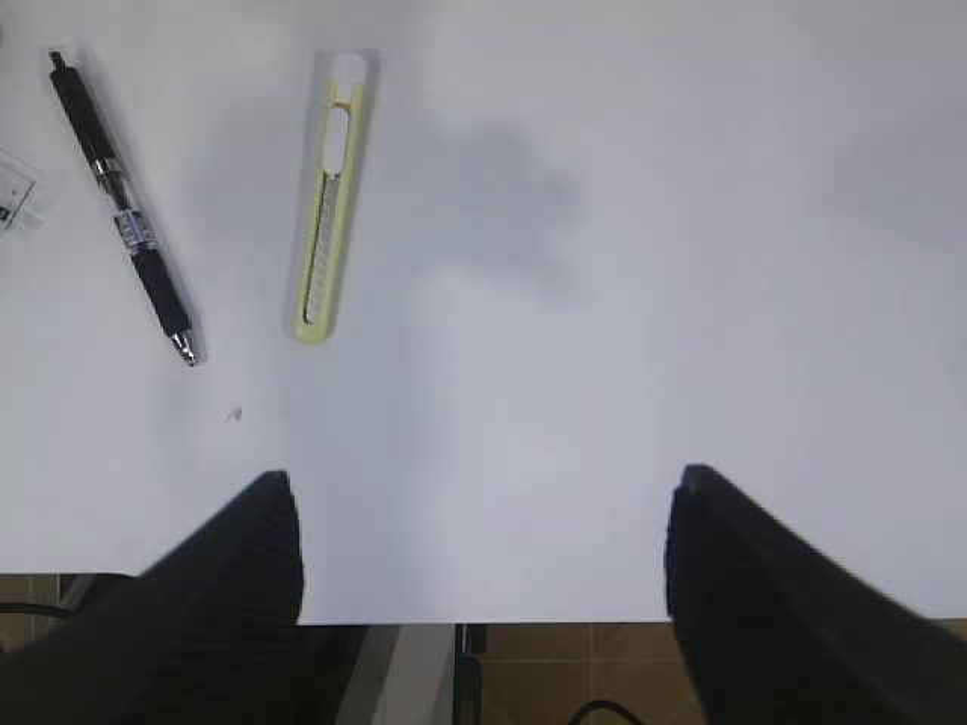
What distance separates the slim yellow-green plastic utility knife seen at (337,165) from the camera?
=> 32.0 cm
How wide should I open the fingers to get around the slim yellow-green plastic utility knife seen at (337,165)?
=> 1.6 cm
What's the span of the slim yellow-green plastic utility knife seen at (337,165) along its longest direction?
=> 12.7 cm
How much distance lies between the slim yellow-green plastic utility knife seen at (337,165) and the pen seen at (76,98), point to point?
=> 11.4 cm
